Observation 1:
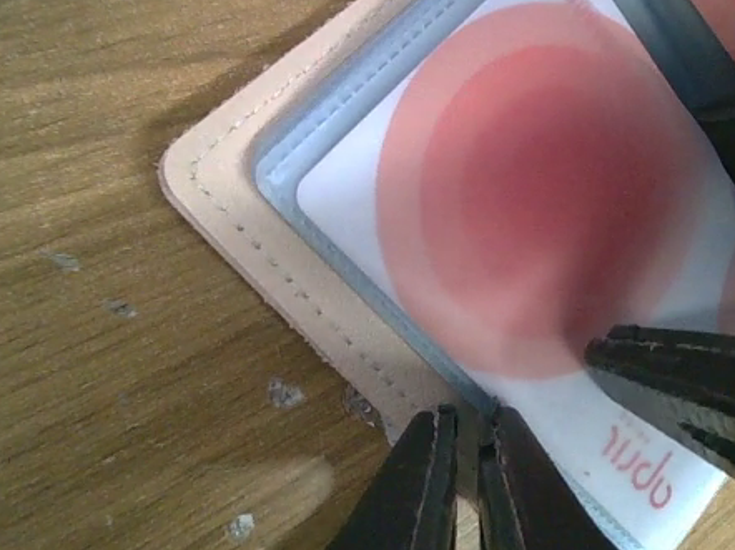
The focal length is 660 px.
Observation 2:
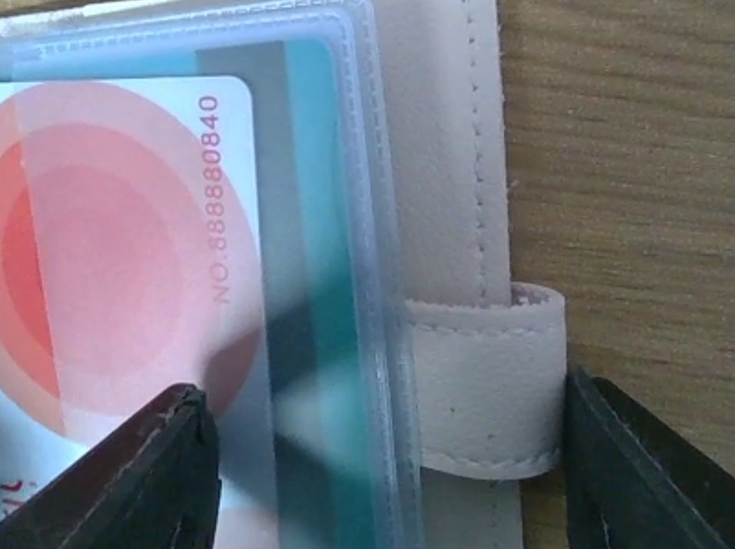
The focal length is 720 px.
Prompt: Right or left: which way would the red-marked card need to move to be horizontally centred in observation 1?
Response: left

